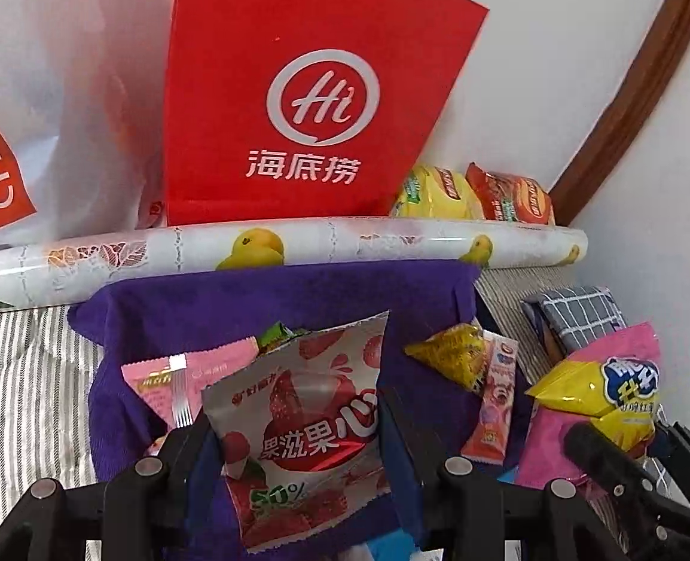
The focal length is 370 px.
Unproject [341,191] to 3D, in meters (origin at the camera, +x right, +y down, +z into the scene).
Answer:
(-0.002, -0.082, 0.331)

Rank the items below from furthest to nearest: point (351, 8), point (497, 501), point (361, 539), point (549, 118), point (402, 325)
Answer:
1. point (549, 118)
2. point (402, 325)
3. point (351, 8)
4. point (361, 539)
5. point (497, 501)

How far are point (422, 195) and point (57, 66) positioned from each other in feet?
1.248

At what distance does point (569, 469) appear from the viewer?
13.0 centimetres

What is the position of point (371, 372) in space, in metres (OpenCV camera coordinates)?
(0.009, 0.030, 0.118)

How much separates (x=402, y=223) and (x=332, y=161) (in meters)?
0.087

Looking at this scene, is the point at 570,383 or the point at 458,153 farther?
the point at 458,153

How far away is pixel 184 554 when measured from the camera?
145 millimetres

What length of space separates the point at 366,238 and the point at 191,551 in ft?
0.882

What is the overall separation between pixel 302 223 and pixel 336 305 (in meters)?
0.078

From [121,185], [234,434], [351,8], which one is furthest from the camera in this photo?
[121,185]

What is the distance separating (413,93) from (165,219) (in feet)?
0.817

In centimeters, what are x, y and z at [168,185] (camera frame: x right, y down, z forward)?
(-13.9, -7.9, 26.4)

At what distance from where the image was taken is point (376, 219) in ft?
1.079

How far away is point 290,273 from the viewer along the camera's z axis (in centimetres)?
29.4

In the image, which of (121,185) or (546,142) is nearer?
(121,185)

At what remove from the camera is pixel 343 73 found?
236 mm

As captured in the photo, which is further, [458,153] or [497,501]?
[458,153]

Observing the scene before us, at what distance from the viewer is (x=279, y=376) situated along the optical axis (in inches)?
4.05

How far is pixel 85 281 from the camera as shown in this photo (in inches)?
8.47

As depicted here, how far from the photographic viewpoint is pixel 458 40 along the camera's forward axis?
0.237 m

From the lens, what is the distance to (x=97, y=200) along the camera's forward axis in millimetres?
229

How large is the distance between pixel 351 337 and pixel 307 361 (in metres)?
0.017
